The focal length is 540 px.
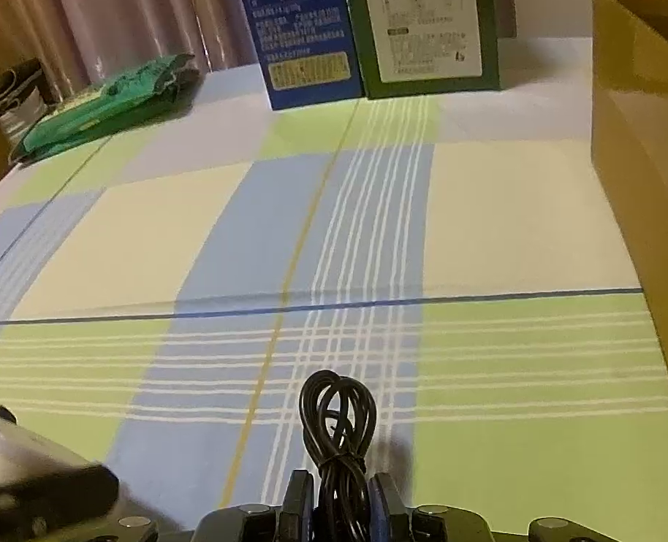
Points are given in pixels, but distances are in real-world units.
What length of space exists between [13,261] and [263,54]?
11.44 inches

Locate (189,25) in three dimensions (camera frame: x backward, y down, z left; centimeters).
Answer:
(-137.1, -68.8, 39.1)

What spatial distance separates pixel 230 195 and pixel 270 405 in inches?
8.14

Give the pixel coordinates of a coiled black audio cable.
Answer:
(340, 434)

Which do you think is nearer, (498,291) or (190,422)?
(190,422)

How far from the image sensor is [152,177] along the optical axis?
467 millimetres

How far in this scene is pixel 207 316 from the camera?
305 millimetres

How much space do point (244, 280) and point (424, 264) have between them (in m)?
0.106

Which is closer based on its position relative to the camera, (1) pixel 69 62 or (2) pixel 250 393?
(2) pixel 250 393

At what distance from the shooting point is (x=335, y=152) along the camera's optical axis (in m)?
0.428

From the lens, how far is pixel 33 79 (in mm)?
1359

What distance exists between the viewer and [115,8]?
54.00 inches

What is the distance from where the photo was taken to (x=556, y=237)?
300 mm

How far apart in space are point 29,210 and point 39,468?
0.428 meters

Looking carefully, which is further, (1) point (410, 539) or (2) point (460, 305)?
(2) point (460, 305)

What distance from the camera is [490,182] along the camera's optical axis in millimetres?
355

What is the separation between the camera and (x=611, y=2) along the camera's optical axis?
246 millimetres

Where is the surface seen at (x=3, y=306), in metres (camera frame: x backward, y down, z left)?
(-0.367, 0.019, 0.254)
